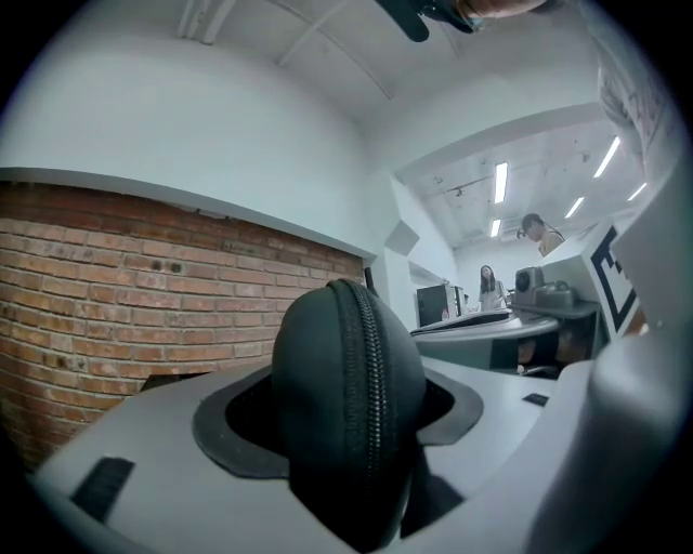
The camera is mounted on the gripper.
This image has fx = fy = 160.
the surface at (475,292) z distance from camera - 429.2 centimetres.
